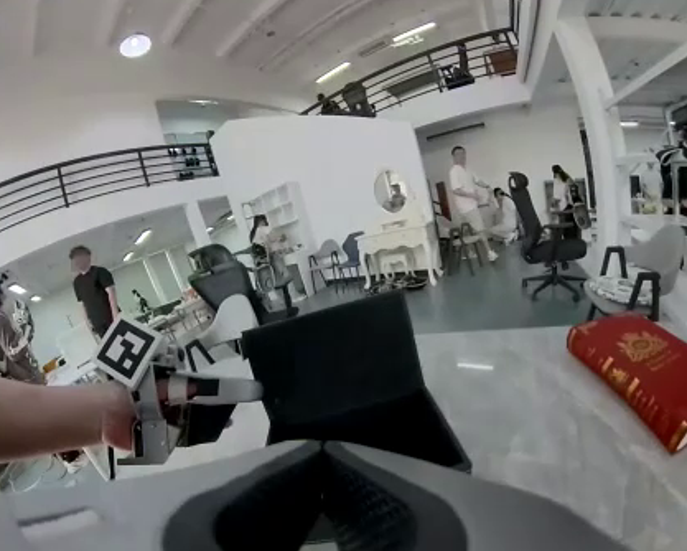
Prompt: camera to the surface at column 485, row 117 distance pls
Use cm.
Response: 431.5cm

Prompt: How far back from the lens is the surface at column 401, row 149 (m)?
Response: 3.242m

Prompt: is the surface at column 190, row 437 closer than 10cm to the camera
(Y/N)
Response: N

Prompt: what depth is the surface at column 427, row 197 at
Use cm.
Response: 326.2cm

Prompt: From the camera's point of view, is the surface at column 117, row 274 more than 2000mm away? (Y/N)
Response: Y

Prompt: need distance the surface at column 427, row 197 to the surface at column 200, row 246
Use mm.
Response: 4378mm

